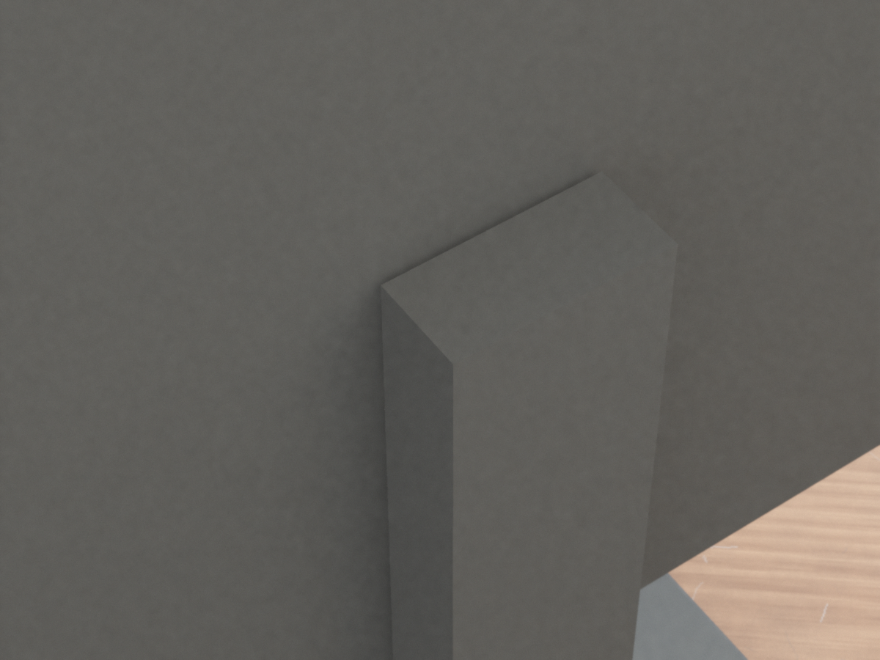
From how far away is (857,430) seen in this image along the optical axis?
0.64m

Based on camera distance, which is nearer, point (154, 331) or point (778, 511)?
point (154, 331)

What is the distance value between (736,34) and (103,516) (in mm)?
162

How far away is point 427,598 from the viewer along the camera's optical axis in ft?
1.71

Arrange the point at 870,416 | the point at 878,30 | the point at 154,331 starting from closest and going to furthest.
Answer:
the point at 154,331 → the point at 878,30 → the point at 870,416

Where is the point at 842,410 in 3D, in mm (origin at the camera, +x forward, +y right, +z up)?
(626, 108, -22)

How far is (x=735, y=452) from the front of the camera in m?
0.60

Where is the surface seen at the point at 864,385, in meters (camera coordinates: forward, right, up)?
(0.625, 0.114, -0.015)

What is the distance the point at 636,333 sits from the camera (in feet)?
1.58

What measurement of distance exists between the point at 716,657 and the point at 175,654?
0.26 metres

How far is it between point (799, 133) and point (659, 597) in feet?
0.82

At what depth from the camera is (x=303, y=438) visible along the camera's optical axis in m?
0.48

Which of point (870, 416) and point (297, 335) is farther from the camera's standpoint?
point (870, 416)

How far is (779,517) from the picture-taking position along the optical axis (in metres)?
0.77

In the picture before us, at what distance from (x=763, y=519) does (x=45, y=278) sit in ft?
1.35

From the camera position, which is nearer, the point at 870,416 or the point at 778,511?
the point at 870,416

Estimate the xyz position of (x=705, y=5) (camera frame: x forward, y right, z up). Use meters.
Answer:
(0.468, 0.053, 0.065)

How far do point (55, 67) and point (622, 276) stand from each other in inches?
5.39

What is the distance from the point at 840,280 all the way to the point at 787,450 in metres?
0.06

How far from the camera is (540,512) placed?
506 millimetres

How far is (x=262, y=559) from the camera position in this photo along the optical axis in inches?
19.80

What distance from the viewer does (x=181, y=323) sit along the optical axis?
0.43 metres

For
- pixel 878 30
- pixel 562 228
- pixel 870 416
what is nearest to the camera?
pixel 562 228
